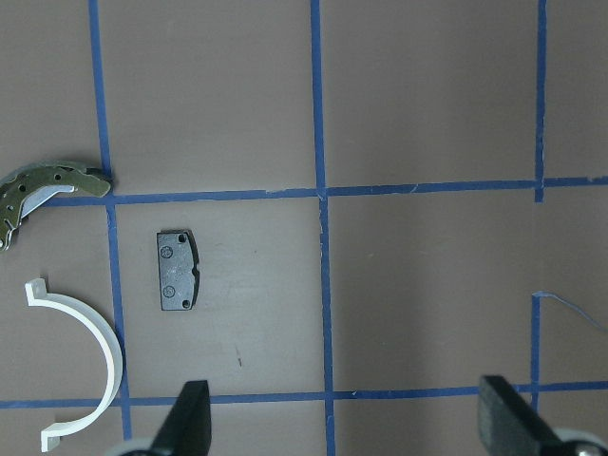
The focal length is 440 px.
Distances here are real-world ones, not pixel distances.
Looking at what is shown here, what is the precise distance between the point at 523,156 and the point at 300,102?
254 mm

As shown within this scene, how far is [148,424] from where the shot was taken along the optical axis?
524mm

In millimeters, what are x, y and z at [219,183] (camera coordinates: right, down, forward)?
(-97, -52, 494)

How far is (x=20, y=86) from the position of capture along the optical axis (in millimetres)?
484

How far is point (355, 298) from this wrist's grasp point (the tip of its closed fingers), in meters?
0.349

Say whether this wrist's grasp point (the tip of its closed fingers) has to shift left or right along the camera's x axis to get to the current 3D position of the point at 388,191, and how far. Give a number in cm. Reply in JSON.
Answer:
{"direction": "right", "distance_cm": 7.9}

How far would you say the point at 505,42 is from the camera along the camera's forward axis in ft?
1.560

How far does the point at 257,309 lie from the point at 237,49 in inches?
11.39

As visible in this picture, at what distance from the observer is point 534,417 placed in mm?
118

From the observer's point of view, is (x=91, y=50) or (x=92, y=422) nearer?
(x=91, y=50)

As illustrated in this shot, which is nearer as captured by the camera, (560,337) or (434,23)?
(434,23)

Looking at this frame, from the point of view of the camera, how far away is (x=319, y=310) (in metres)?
0.508

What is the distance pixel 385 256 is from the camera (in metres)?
0.501

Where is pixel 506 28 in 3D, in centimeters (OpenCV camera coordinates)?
(21.6, -21.8, 47.4)

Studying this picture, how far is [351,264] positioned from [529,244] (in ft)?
0.662

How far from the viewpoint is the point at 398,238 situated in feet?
1.636

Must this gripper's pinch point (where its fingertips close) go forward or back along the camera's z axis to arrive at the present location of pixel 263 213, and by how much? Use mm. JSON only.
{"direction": "forward", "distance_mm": 336}

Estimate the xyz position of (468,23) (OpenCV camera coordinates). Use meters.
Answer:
(0.175, -0.222, 0.474)

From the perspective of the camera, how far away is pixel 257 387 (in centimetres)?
51.8

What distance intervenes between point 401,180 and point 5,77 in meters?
0.452

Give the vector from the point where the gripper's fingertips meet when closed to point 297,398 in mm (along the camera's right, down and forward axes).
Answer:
(-23, 141, 359)

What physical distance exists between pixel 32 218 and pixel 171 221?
15.8cm

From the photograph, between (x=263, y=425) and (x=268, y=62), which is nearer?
(x=268, y=62)

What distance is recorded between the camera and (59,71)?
0.482m

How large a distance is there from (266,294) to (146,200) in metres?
0.172
